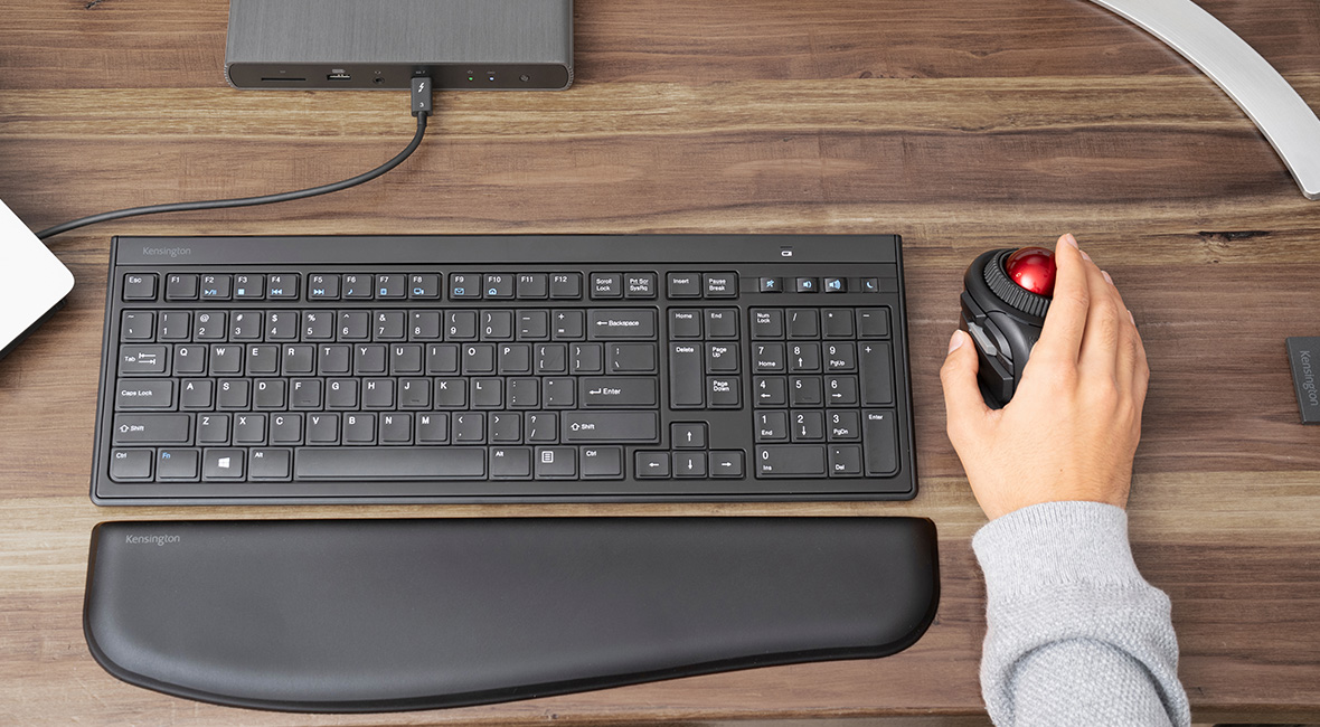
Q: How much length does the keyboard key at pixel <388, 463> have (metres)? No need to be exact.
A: 0.11
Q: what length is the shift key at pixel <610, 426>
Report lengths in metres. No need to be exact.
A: 0.06
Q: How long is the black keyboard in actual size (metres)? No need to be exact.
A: 0.45
